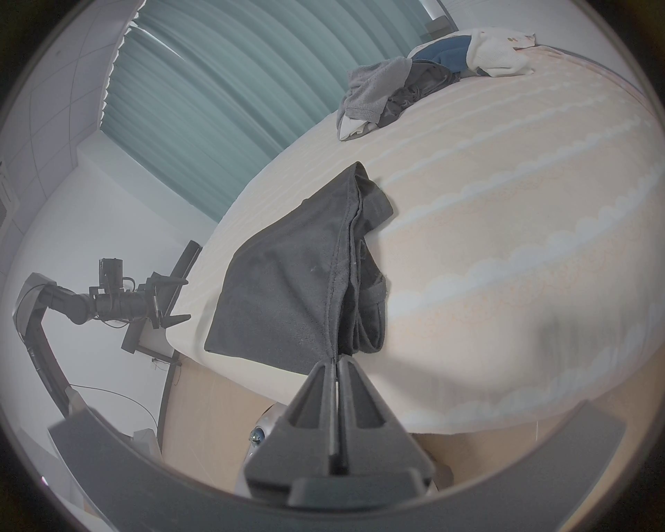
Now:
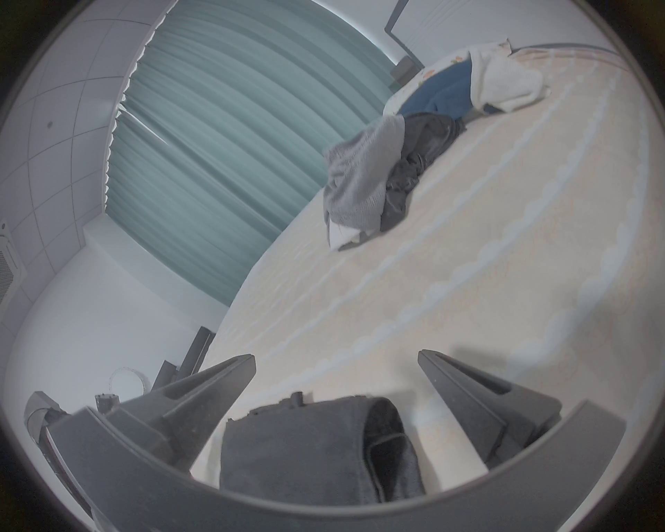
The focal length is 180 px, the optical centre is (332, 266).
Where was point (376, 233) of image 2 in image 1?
[375, 127]
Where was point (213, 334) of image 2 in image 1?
[201, 247]
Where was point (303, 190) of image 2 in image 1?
[312, 113]
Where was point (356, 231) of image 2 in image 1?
[362, 121]
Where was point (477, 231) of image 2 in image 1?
[433, 121]
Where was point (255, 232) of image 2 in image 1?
[257, 148]
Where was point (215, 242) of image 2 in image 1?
[214, 155]
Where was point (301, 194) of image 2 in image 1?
[309, 116]
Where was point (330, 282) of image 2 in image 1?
[336, 156]
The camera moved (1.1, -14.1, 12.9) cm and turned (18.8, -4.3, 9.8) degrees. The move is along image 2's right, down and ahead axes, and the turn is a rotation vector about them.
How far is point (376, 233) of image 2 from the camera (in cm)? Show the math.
Same point in image 1: (375, 127)
Lens distortion: too large to triangulate
Depth ≈ 26.5 cm
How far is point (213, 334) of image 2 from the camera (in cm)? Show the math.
Same point in image 1: (201, 247)
Lens distortion: too large to triangulate
Depth ≈ 208.1 cm
